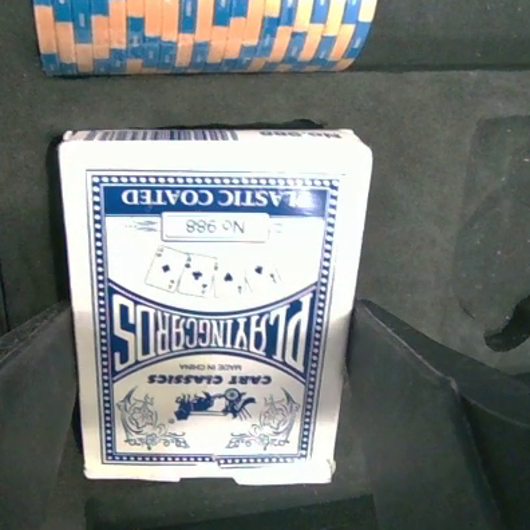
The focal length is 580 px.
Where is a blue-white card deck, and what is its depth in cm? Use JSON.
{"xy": [216, 214], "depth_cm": 12.1}
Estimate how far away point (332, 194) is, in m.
0.120
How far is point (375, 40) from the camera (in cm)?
15.8
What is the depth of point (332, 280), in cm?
12.8
